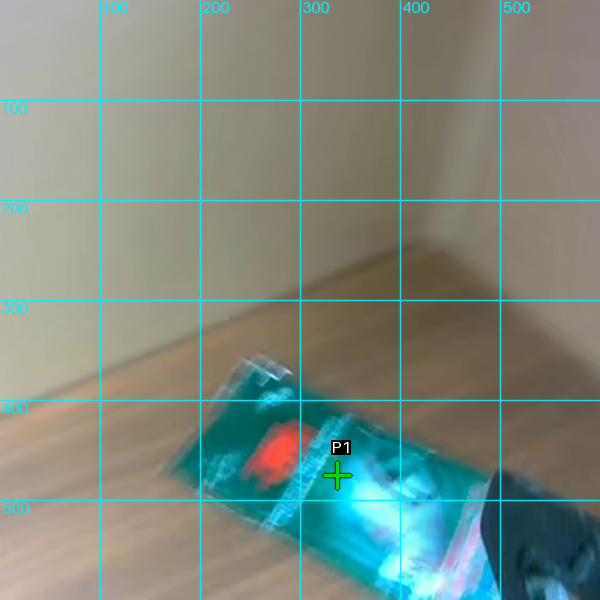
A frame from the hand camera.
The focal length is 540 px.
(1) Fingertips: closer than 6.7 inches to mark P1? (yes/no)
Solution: no
